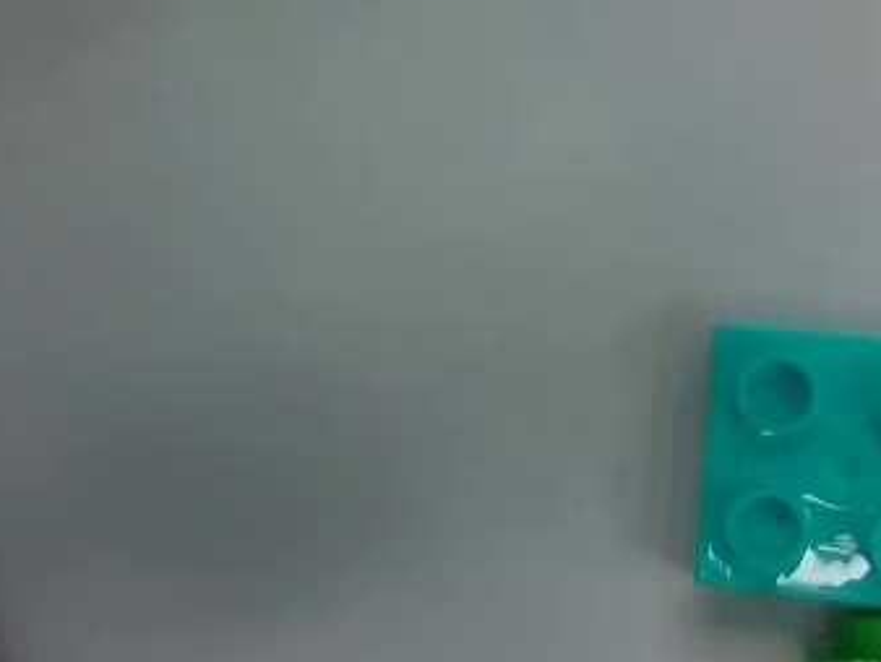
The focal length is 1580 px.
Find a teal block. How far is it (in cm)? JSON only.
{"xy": [848, 444], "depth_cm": 18.1}
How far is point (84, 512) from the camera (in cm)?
21.3
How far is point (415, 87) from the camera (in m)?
0.205
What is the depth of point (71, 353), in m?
0.215
